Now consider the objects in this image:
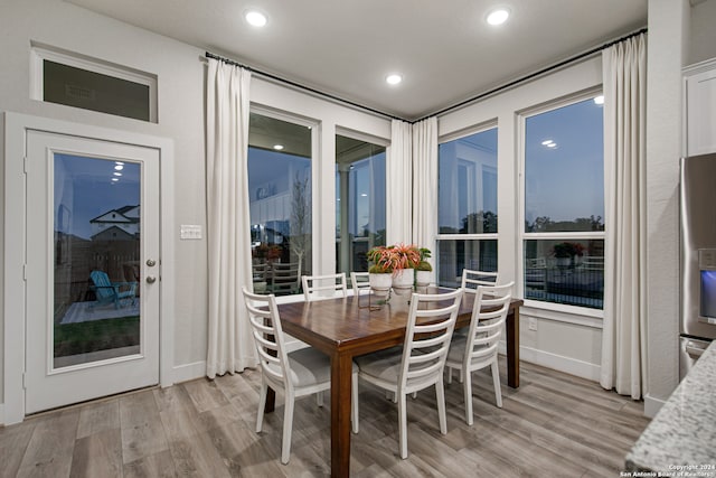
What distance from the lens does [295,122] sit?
379 centimetres

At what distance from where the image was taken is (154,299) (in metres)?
2.79

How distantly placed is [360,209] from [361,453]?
10.1 feet

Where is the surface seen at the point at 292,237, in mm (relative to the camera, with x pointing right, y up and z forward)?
(-746, 13, 3770)

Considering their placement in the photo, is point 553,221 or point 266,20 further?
point 553,221

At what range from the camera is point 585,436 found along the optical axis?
2088 millimetres

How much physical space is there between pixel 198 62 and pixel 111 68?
678 mm

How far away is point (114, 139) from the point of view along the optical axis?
2609 mm

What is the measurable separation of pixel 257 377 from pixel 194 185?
1.83 meters

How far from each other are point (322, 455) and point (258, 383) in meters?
1.17

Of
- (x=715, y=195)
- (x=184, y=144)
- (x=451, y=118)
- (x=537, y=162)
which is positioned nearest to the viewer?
(x=715, y=195)

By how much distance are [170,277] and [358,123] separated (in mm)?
2785

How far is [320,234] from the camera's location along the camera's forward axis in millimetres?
3869

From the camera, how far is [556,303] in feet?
10.9

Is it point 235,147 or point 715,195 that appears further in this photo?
point 235,147

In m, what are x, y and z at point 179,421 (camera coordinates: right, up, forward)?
(-1.22, -1.25, 2.26)

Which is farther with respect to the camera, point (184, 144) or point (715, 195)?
point (184, 144)

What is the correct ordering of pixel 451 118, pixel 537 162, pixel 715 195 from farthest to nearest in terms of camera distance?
pixel 451 118
pixel 537 162
pixel 715 195

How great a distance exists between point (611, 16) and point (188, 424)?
4.30m

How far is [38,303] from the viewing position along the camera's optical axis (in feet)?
7.68

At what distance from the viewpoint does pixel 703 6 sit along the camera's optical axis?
2389 millimetres

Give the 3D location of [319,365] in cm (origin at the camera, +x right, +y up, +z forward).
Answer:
(-24, -78, 205)

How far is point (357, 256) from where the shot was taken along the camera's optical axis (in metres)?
4.47
